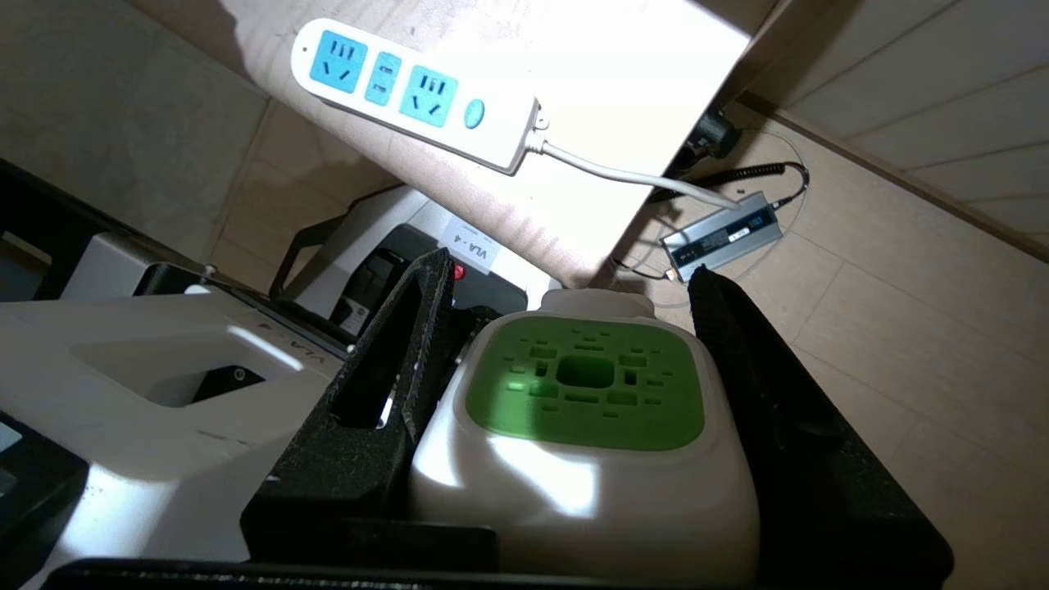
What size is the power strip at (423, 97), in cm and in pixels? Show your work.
Actual span ≈ 18.0 cm
Edge pixels: (293, 48), (525, 137)
Apparent span = √((525 − 293)² + (137 − 48)²) = 248 px
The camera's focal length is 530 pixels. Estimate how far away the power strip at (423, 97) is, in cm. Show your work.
Distance = focal length × actual span ÷ apparent span = 530 × 18.0 ÷ 248 = 38.5 cm
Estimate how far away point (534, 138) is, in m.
0.382
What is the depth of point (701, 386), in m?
0.084
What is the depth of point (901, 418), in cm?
115.6
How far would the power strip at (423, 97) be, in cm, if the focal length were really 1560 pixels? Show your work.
Distance = focal length × actual span ÷ apparent span = 1560 × 18.0 ÷ 248 = 113.2 cm
